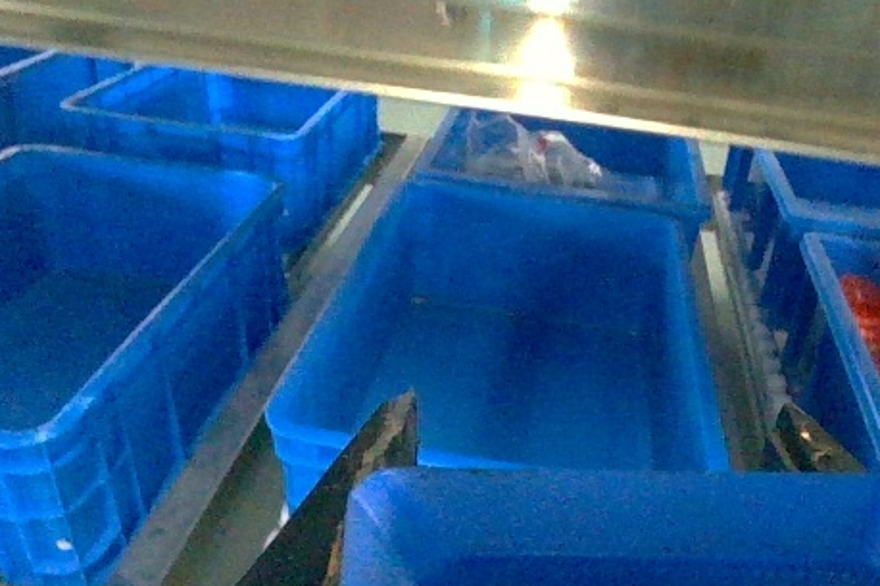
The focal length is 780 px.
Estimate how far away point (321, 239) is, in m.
1.072
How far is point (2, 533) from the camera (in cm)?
54.6
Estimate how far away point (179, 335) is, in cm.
65.8
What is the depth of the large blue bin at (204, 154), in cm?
107.7
